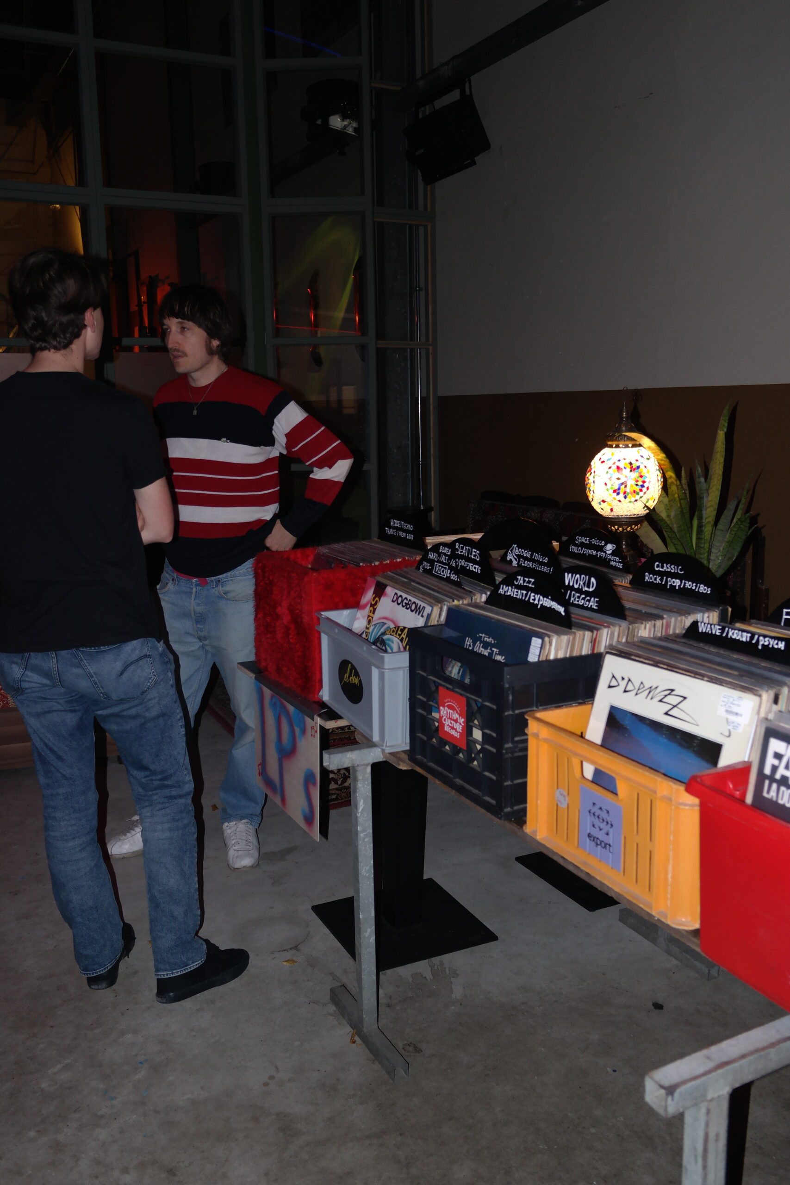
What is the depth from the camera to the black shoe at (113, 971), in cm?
262.8
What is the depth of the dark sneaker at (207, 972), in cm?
259.7
